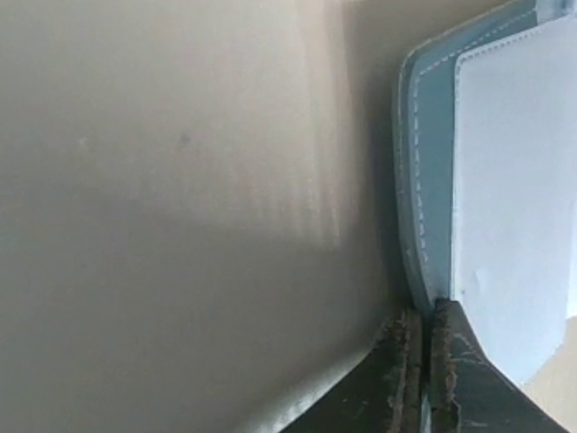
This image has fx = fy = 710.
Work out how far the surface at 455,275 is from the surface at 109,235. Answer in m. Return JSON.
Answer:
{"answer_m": 0.078}
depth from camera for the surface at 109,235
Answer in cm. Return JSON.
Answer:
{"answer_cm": 9.9}
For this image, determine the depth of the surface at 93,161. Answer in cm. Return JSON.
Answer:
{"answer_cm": 9.4}
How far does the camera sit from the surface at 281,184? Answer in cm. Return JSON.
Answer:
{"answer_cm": 11.7}
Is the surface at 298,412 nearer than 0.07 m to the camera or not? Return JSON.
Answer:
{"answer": false}
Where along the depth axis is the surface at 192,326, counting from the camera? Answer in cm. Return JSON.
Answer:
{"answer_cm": 11.2}
